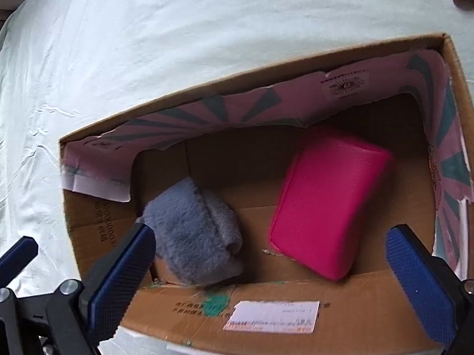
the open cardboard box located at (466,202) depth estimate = 11.1 cm.
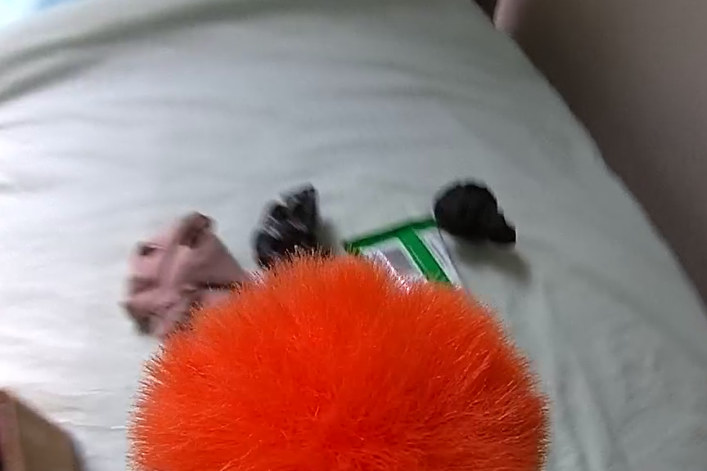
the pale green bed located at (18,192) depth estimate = 37.7 cm.
